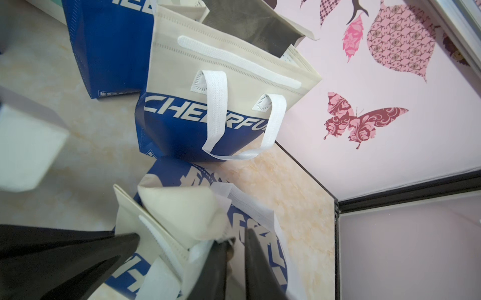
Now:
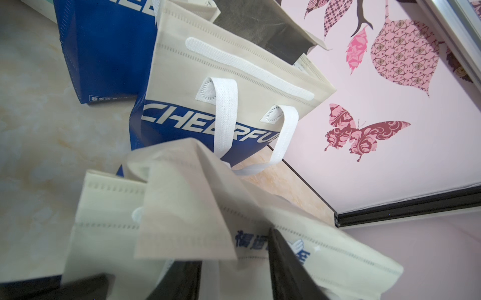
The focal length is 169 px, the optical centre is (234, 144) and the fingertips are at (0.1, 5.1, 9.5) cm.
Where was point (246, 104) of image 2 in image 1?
[237, 94]
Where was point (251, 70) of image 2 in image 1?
[239, 62]
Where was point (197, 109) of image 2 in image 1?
[193, 100]
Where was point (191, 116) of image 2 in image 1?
[188, 106]
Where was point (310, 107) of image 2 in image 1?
[298, 95]
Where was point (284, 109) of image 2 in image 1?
[272, 97]
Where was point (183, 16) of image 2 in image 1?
[174, 18]
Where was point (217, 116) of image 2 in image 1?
[209, 105]
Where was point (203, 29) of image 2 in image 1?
[192, 28]
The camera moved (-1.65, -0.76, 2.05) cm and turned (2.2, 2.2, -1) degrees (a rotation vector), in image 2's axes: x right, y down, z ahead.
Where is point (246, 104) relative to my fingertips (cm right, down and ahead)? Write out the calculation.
In image 1: (237, 94)
Lens distortion: small
Corrected for the turn = (237, 94) rotated by (-2.2, -2.2, 1) degrees = (231, 101)
Parallax in x = 231 − 246 = -15 px
Pixels from centre = 231 − 234 = -3 px
Depth = (focal length × move right − pixels from centre × move ahead) ÷ parallax = (169 × (-1.65) − (-3) × 2.05) ÷ (-15) = (-278.85 − (-6.15)) ÷ (-15) = -272.7 ÷ (-15) = 18.2 cm
Right of the camera ≈ 1.3 cm
Down from the camera ≈ -4.0 cm
From the fingertips = (right, down, depth) − fingertips = (1.3, -4.0, 18.2) − (0.1, 5.1, 9.5) = (1.2, -9.1, 8.7) cm
Between the fingers? no
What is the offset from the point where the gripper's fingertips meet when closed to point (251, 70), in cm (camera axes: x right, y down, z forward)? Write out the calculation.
In image 1: (239, 62)
Lens distortion: small
Corrected for the turn = (239, 62) rotated by (-2.2, -2.2, 1) degrees = (234, 70)
Parallax in x = 234 − 251 = -17 px
Pixels from centre = 234 − 234 = 0 px
Depth = (focal length × move right − pixels from centre × move ahead) ÷ parallax = (169 × (-1.65) − 0 × 2.05) ÷ (-17) = (-278.85 − 0) ÷ (-17) = -278.85 ÷ (-17) = 16.4 cm
Right of the camera ≈ 1.7 cm
Down from the camera ≈ -6.7 cm
From the fingertips = (right, down, depth) − fingertips = (1.7, -6.7, 16.4) − (0.1, 5.1, 9.5) = (1.6, -11.8, 6.9) cm
Between the fingers? no
